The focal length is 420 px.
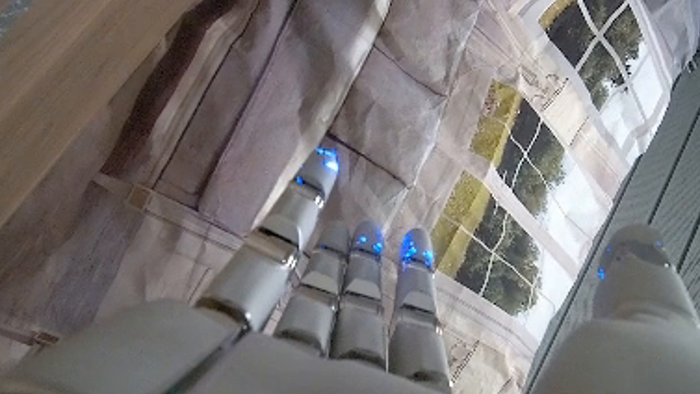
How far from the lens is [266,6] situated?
638 mm

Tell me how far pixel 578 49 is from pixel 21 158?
0.899 meters

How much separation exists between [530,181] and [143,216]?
2.031 feet

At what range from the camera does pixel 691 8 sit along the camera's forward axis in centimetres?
95.0

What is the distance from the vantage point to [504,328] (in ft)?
2.166

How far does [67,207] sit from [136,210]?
7.6 cm

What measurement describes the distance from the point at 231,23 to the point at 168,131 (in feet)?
0.539

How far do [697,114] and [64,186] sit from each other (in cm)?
226.6

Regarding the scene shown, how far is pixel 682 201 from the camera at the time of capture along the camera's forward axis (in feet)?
5.039

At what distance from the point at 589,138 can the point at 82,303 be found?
3.043 feet

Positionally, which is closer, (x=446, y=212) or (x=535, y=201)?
(x=446, y=212)

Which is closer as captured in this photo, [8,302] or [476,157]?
[8,302]

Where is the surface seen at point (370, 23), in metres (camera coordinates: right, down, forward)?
(0.038, -0.244, 0.690)

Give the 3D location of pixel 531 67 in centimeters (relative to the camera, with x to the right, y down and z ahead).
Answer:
(35.8, -22.9, 81.1)

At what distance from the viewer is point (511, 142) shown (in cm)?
71.2

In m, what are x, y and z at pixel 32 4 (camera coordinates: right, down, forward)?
(-0.216, -0.119, 0.342)

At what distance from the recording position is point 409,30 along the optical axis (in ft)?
2.356

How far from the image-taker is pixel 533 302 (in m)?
0.711

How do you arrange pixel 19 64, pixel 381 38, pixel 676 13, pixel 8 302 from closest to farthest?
pixel 19 64 → pixel 8 302 → pixel 381 38 → pixel 676 13

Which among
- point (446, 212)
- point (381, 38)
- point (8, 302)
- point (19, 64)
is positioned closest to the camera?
point (19, 64)

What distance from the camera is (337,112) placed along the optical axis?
2.109 feet

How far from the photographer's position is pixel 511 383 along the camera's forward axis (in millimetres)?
686

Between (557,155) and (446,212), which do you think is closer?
(446,212)
